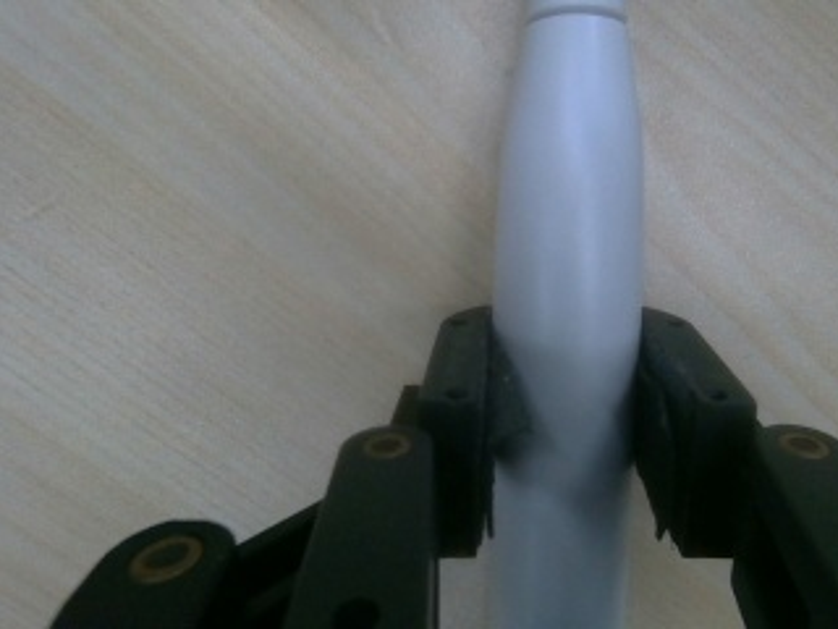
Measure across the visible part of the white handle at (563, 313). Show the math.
Actual span ≈ 2.2 cm
Endpoints: (493, 313), (640, 315)
Span in the image = √((640 - 493)² + (315 - 313)²) = 147 px
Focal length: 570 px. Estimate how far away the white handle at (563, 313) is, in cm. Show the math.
Distance = focal length × actual span / span in the image = 570 × 2.2 / 147 = 8.5 cm
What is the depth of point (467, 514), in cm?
7.4
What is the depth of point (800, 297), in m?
0.115
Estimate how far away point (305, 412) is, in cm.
11.7
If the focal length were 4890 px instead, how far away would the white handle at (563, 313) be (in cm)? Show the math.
Distance = focal length × actual span / span in the image = 4890 × 2.2 / 147 = 73.2 cm
